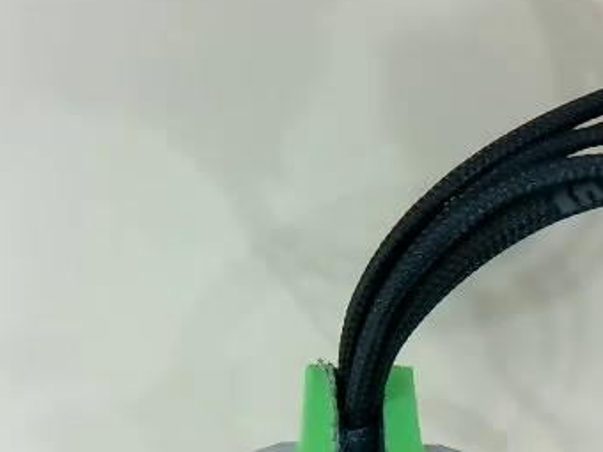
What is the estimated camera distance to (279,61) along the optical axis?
0.679ft

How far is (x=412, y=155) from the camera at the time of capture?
0.689 ft

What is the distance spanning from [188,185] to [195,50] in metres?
0.048

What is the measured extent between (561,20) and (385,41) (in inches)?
2.24

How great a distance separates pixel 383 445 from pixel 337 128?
0.116 metres

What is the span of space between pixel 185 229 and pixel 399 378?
11.6 centimetres

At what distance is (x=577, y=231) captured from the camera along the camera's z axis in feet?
0.684

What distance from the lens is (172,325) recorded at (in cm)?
24.9

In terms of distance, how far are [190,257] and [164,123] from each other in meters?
0.051

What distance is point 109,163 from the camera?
0.755 feet

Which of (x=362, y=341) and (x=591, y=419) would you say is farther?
(x=591, y=419)

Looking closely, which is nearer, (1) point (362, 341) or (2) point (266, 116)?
(1) point (362, 341)

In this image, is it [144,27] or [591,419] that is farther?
[591,419]

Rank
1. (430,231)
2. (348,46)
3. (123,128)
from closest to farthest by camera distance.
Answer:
(430,231)
(348,46)
(123,128)

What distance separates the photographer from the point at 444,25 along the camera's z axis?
19.4cm

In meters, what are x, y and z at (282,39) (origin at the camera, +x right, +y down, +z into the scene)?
(-0.006, -0.060, 0.204)

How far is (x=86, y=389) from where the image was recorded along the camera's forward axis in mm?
269

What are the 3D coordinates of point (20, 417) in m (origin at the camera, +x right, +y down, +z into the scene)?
(-0.137, 0.091, 0.284)

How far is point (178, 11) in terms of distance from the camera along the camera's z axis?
0.207 metres

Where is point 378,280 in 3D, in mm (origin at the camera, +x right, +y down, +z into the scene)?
(16, 12, 135)

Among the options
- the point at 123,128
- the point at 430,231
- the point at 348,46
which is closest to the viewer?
the point at 430,231

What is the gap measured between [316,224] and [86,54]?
103 mm

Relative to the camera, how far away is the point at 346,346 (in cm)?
14.0
